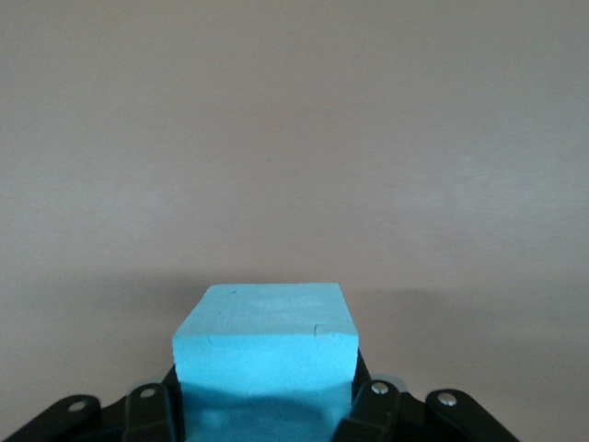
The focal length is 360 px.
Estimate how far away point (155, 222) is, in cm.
30.6
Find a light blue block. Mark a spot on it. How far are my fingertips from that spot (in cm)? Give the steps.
Where the fingertips would meet: at (273, 352), depth ≈ 16.4 cm
Light blue block: at (267, 352), depth ≈ 12.2 cm
Ahead = object depth - fingertip depth = 12.2 - 16.4 = -4.2 cm
Right of the fingertips ≈ 0.1 cm
Down from the fingertips ≈ -1.5 cm
Straight-line distance = √(ahead² + right² + down²) = √((-4.2)² + 0.1² + (-1.5)²) = 4.5 cm
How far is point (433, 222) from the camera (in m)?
0.281
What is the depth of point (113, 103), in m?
0.316
